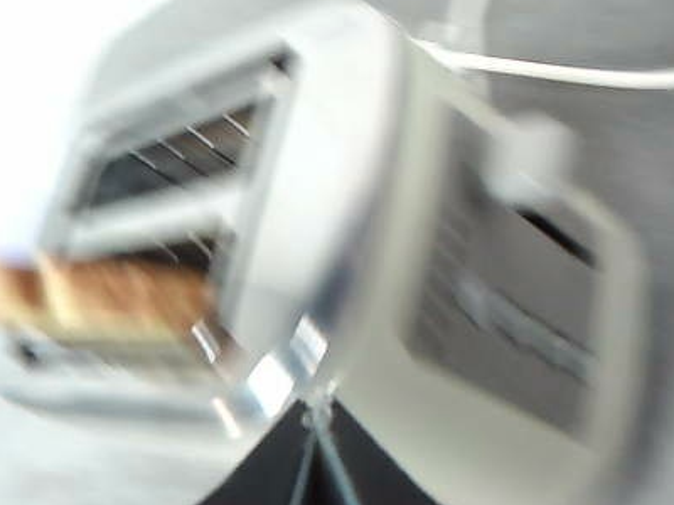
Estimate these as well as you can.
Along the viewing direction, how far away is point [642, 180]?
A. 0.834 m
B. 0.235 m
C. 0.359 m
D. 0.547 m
C
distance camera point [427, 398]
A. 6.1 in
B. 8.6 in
B
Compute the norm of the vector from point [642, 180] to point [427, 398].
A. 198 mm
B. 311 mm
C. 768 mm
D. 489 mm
A
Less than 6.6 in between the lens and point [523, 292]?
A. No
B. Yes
A
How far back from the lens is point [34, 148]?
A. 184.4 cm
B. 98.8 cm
B
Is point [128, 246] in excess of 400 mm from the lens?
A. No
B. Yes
A
